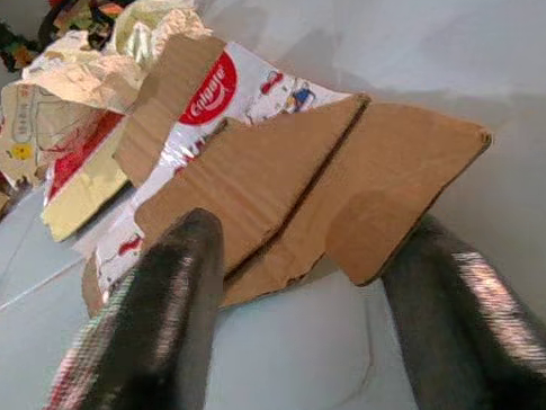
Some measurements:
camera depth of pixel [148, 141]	21.5cm.
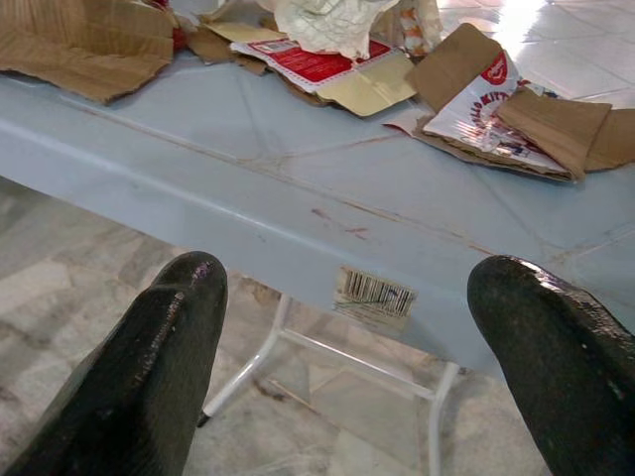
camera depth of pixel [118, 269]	102.9cm.
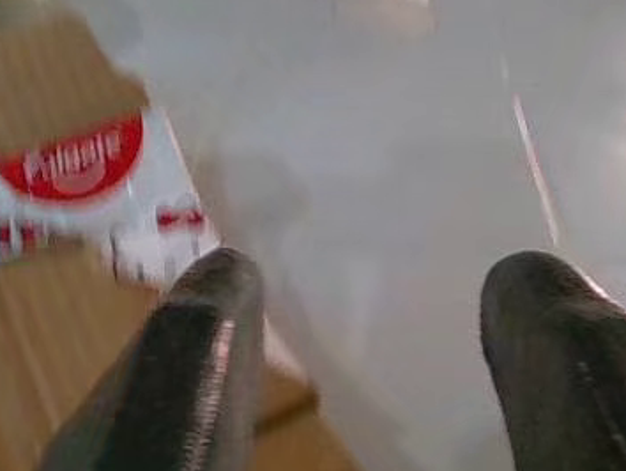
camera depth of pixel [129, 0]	29.3cm.
